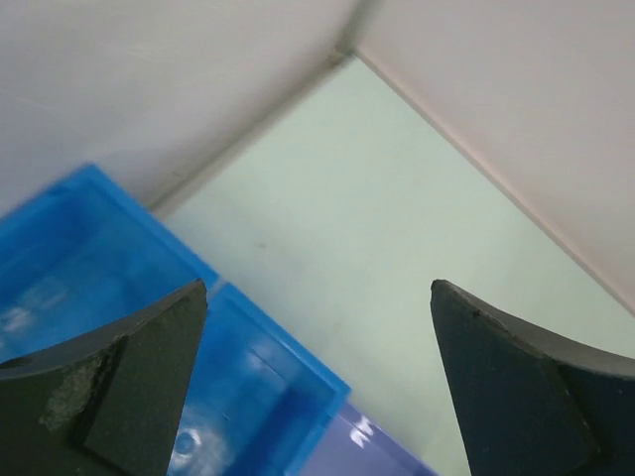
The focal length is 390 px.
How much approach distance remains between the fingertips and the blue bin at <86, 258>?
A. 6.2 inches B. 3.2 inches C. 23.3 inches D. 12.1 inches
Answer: A
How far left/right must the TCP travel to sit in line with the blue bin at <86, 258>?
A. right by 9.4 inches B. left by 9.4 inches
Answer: B
